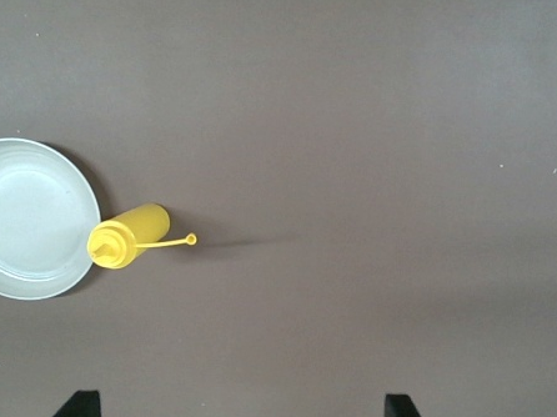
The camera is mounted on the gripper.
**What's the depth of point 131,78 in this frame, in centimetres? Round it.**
I'd estimate 58 cm.

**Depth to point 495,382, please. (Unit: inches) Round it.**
Maybe 24 in.

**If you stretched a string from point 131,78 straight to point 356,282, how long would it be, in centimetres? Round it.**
It comes to 37 cm.

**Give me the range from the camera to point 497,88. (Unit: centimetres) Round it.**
About 57 cm from the camera.

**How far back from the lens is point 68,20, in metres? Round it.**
Approximately 0.57 m.

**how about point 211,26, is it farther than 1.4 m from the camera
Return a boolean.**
False

